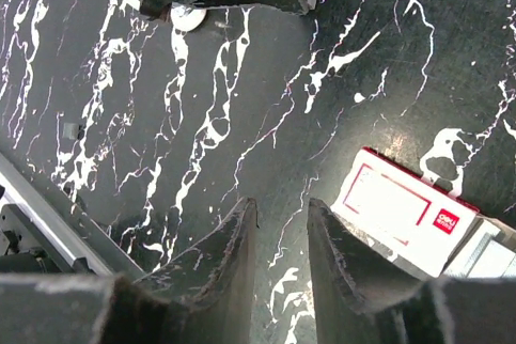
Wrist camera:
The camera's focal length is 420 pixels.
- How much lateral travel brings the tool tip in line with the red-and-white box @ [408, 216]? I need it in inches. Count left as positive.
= -2.5
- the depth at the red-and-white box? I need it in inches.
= 8.5
